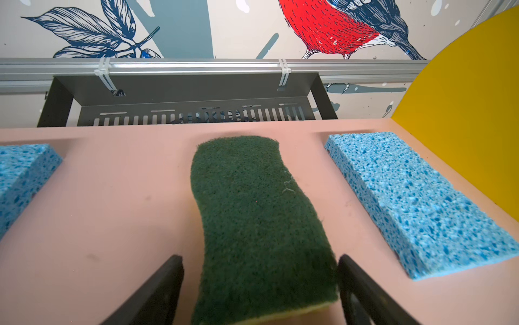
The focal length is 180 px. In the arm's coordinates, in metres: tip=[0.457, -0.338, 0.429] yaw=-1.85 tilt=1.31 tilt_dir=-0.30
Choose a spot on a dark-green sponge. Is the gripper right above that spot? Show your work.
Dark-green sponge: pixel (236, 163)
Where the gripper would land: (256, 272)
Gap right in the image ≈ -0.017 m
Gap up in the image ≈ 0.062 m
Image right, in the arm's axes = (cos(yaw), sin(yaw)) = (cos(-1.85), sin(-1.85)) = (-0.276, -0.961)
Image up, in the arm's axes = (-sin(yaw), cos(yaw)) = (0.961, -0.276)
Move = gap right × image right + gap up × image up = -0.017 × (-0.276, -0.961) + 0.062 × (0.961, -0.276) = (0.064, -0.001) m
Target = tip + move = (0.457, -0.338) + (0.064, -0.001) = (0.521, -0.339) m
Distance to move = √(0.064² + (-0.001)²) = 0.064 m
Lined up (within 0.02 m)? 0.064 ≥ 0.02, so no
